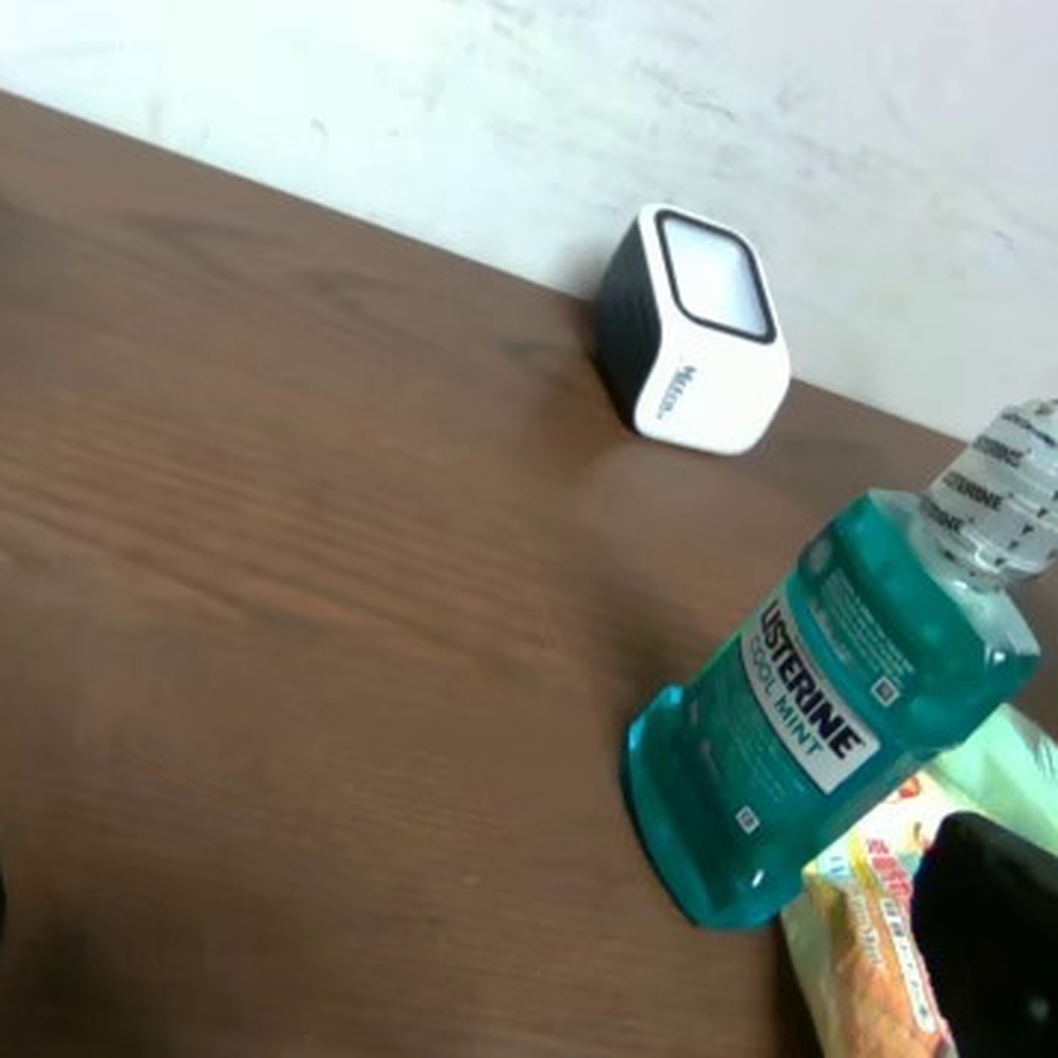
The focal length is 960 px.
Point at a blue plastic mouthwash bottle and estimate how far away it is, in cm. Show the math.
Pixel: (882, 648)
Edge pixels: (795, 563), (959, 741)
Size in the image = sqrt((959 - 795)^2 + (741 - 563)^2) = 242 px
True size ≈ 6.3 cm
Distance = focal length * true size / size in the image = 960 * 6.3 / 242 = 25.0 cm
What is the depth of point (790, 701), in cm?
26.6
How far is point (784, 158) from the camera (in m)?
0.586
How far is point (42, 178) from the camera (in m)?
0.475
